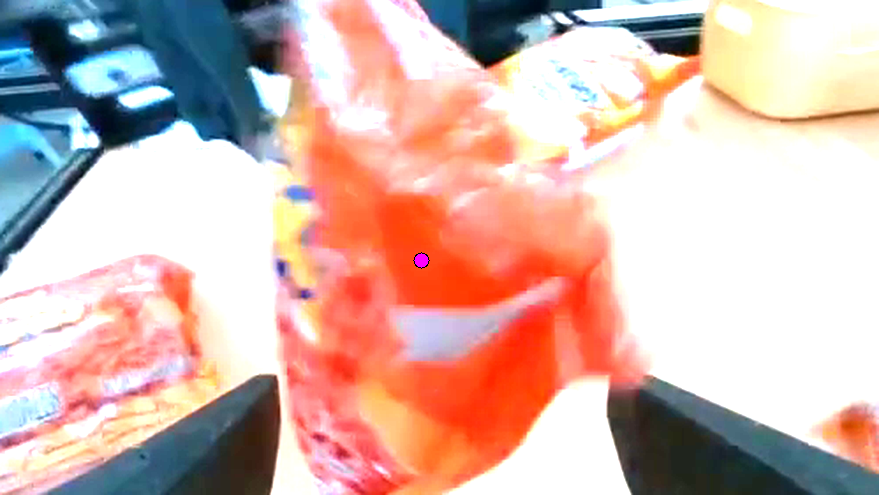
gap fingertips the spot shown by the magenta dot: 33 millimetres
